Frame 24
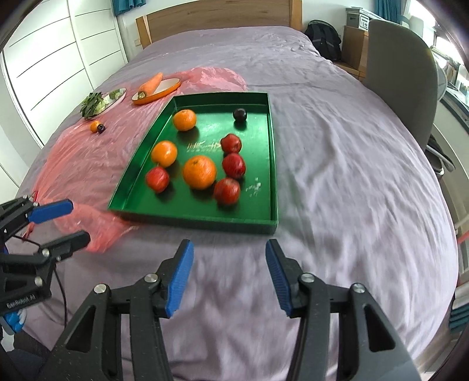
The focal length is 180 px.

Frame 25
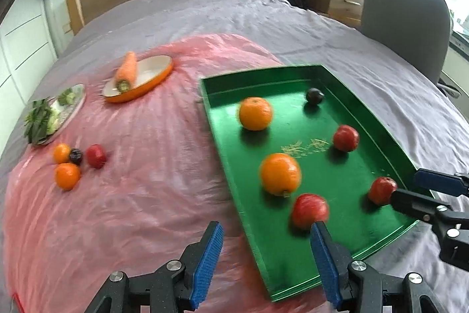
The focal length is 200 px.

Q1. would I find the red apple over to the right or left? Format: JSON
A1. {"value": "right"}

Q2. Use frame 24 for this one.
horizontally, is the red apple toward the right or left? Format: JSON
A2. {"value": "left"}

